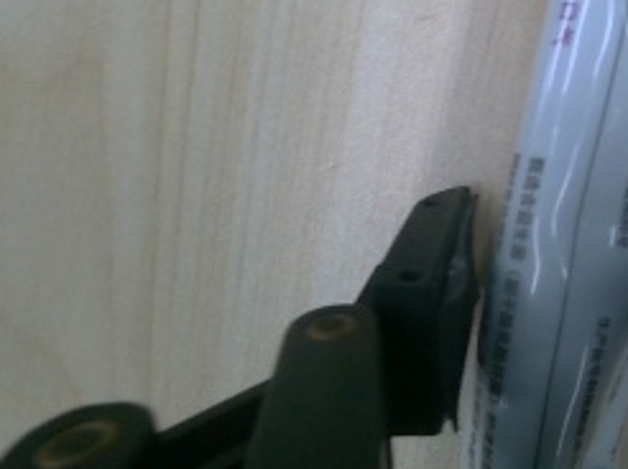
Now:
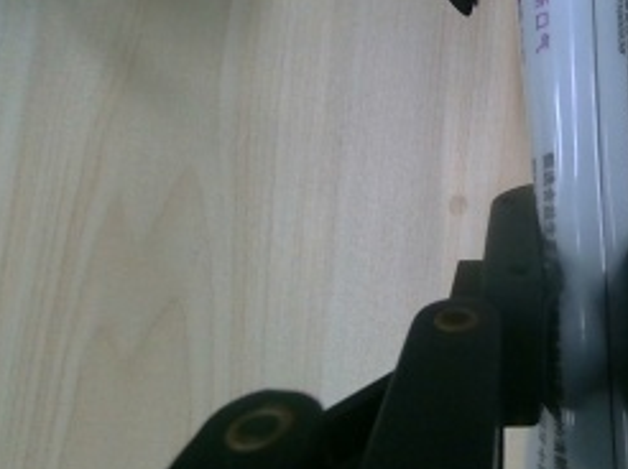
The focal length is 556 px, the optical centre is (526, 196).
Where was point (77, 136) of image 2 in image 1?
out of view
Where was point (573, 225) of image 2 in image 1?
moved
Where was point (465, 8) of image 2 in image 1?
moved
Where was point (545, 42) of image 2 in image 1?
moved
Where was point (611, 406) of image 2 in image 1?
moved
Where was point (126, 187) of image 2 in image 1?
out of view
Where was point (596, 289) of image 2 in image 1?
moved
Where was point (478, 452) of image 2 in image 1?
on the gripper
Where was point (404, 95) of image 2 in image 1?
out of view
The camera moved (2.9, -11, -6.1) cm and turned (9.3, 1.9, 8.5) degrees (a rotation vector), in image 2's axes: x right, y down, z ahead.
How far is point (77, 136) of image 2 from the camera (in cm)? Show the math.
In image 1: out of view, so can't triangulate
Depth ≈ 17.6 cm
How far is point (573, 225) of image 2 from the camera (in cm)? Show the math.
In image 1: it moved, so can't triangulate
Depth ≈ 8.1 cm
